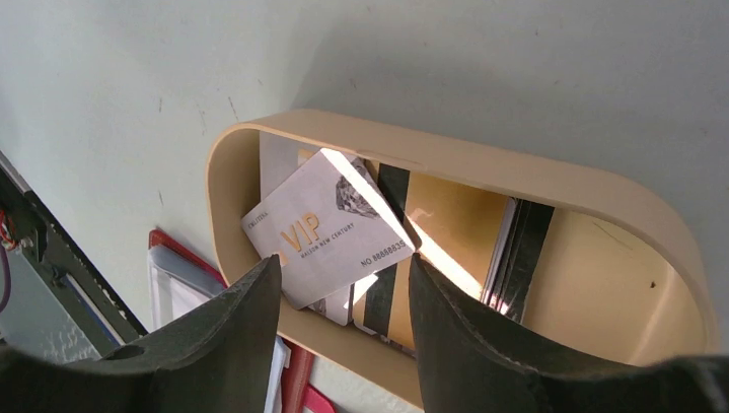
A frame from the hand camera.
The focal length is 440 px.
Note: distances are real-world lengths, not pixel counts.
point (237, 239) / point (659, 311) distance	179 mm
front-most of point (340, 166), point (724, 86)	point (724, 86)
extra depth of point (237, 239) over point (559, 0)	82 mm
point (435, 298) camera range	107 mm
